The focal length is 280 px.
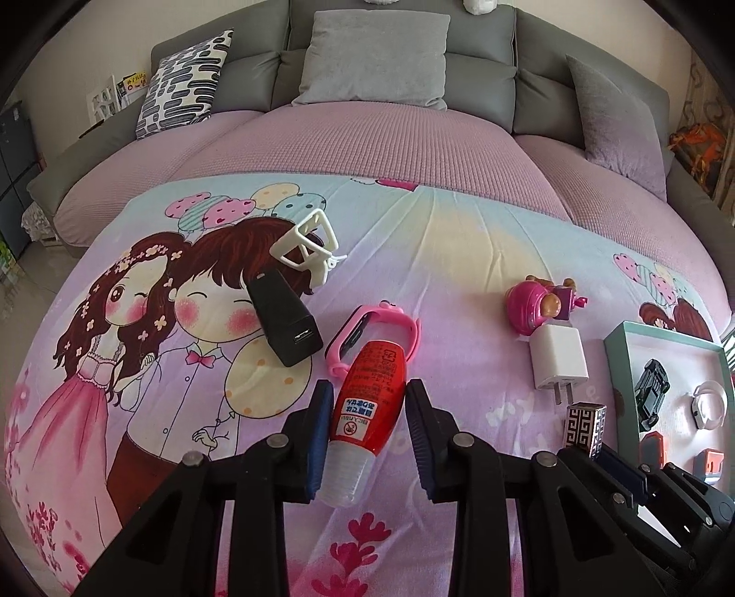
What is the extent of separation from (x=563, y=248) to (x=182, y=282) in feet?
1.31

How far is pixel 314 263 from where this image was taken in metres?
0.21

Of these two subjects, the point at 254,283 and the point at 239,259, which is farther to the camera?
the point at 239,259

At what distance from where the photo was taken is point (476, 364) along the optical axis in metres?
0.19

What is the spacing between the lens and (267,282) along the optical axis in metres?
0.18

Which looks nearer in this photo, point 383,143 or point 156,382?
point 156,382

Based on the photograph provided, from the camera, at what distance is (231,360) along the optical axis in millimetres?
186

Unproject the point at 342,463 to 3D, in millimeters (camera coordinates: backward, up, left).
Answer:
(-98, -57, 9)

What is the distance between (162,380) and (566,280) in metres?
0.34

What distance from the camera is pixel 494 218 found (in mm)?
281

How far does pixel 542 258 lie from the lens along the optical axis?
24.6 centimetres

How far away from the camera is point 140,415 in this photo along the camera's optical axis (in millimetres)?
153

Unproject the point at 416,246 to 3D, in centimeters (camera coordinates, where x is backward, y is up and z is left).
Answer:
(-24.7, 6.3, -4.6)

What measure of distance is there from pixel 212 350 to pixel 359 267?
5.35 inches

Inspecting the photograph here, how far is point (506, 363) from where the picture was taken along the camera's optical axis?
186mm

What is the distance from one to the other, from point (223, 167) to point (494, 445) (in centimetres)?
51.9

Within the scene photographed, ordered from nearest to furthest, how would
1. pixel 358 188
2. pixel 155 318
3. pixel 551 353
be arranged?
pixel 551 353 → pixel 155 318 → pixel 358 188
